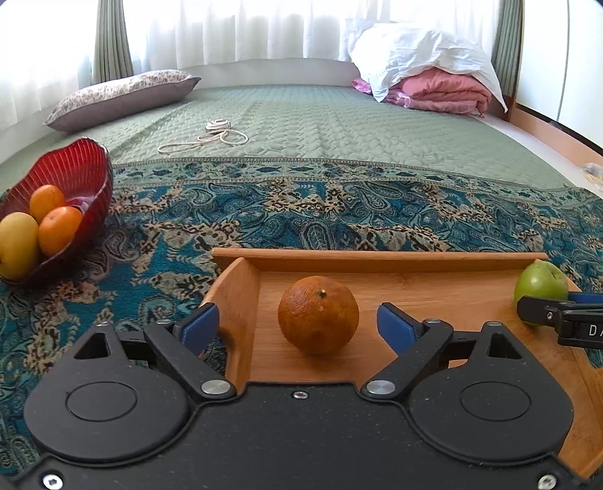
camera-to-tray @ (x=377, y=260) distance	23.9 cm
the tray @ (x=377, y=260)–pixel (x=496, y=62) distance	170.9 cm
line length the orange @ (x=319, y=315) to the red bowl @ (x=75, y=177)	38.3 cm
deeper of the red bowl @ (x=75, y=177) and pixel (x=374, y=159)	pixel (x=374, y=159)
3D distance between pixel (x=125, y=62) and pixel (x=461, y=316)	169.1 cm
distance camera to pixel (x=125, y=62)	106.0 cm
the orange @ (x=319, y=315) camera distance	16.0 cm
